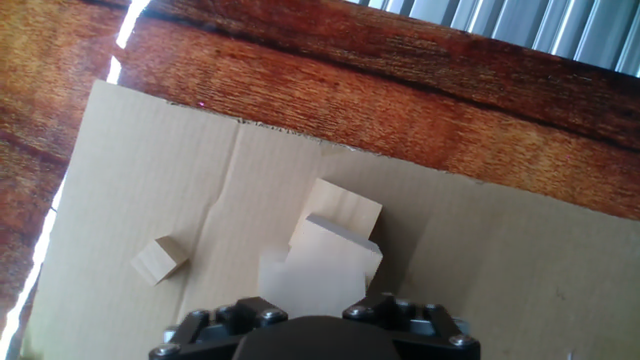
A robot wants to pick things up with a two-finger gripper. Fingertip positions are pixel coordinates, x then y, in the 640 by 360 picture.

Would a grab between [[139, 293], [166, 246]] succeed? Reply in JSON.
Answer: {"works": false, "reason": "finger_hits_object"}

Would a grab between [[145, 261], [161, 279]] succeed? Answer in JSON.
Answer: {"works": false, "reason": "too_narrow"}

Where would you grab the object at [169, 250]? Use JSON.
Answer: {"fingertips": [[141, 242], [186, 279]]}

